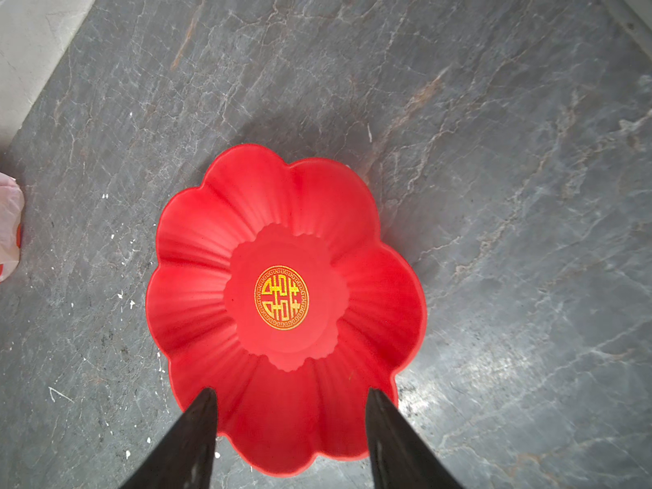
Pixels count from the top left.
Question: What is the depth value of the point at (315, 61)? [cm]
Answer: 25.2cm

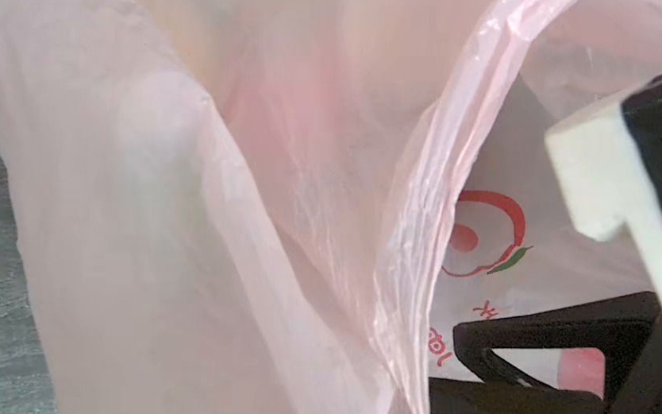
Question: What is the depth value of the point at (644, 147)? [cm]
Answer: 11.1cm

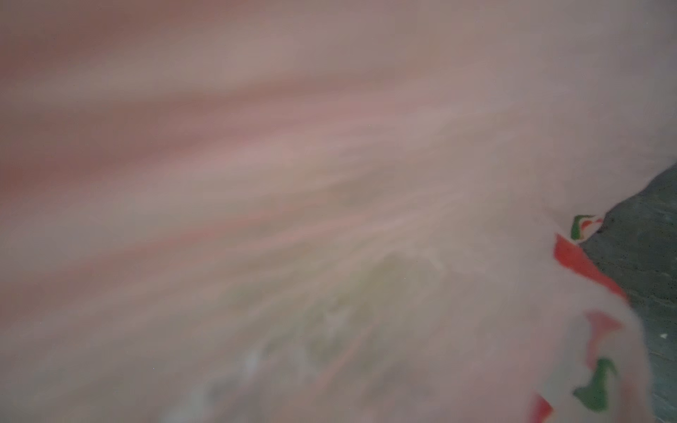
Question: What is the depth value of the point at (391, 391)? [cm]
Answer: 8.1cm

